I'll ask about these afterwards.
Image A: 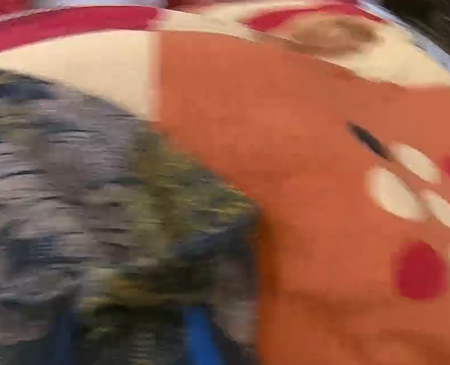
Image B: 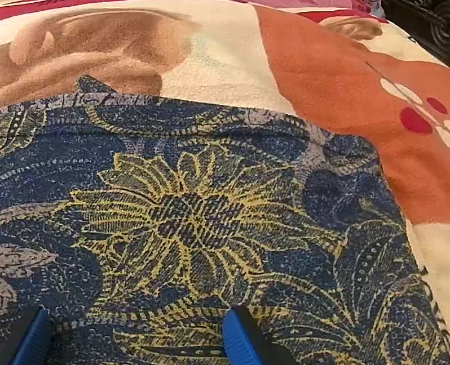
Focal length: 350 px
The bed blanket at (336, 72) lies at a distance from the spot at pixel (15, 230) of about 26 centimetres.
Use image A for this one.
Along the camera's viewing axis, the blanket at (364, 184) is 16 centimetres out.
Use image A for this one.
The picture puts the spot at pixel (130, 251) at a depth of 10 centimetres.
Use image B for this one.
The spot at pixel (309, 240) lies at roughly 14 centimetres from the camera.
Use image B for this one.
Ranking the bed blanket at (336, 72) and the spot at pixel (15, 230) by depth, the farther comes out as the bed blanket at (336, 72).
